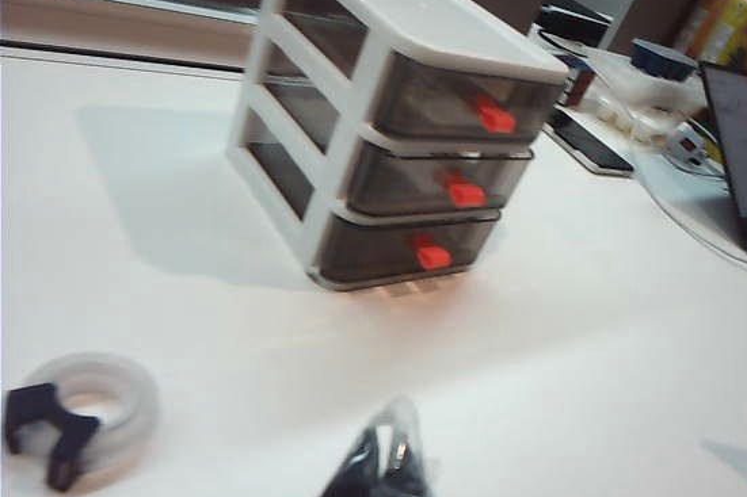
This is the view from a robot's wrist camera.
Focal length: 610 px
State the distance between the gripper fingertips and the drawer seen at (393, 183). Answer in inches.
Answer:
Around 10.1 inches
